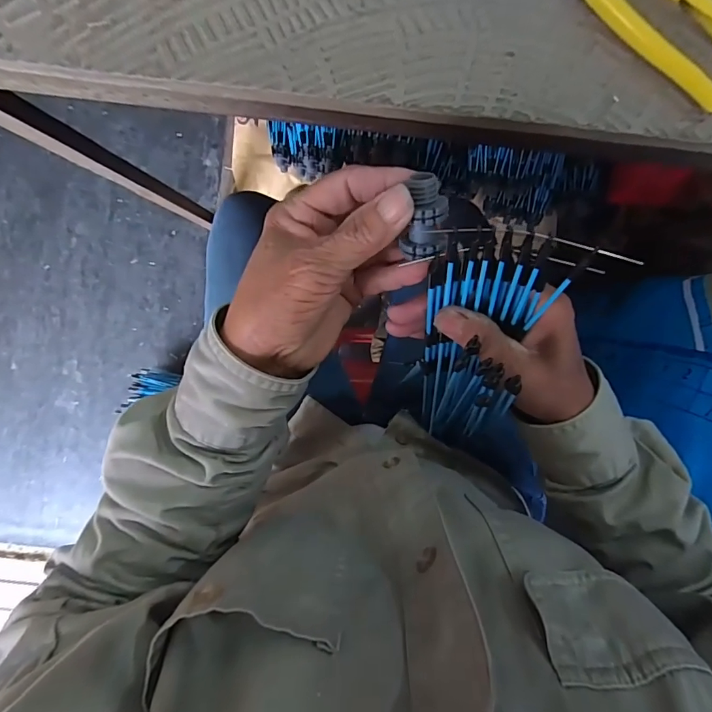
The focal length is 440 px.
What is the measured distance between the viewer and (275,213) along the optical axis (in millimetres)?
224

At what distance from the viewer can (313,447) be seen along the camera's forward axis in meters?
0.415

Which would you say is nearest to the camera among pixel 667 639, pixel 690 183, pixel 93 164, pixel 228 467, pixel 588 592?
pixel 667 639

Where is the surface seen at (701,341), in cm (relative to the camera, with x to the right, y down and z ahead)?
(41.5, -1.8, 49.5)

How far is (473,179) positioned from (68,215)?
3.004 ft

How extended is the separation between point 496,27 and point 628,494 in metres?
0.298

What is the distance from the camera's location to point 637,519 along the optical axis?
0.264m

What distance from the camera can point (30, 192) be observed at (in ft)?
3.332

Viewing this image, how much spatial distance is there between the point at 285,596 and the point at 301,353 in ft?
0.367

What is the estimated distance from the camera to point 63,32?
26.9cm

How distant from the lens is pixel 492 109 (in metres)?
0.256

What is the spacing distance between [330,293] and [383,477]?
0.145 m

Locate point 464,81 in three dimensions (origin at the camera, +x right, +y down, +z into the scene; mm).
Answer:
(66, -166, 256)

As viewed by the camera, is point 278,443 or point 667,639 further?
point 278,443

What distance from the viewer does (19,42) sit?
271 millimetres

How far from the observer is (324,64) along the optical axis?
260 mm

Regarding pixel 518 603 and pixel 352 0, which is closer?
pixel 518 603

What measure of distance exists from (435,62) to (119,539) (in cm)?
33.0

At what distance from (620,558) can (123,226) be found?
1.108 m

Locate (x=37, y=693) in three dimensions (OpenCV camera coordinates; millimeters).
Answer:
(-113, 121, 174)

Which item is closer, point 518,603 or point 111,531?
point 518,603

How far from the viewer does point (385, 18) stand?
0.841 feet

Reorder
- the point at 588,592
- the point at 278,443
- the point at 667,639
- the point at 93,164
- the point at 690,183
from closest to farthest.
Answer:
the point at 667,639, the point at 588,592, the point at 278,443, the point at 93,164, the point at 690,183
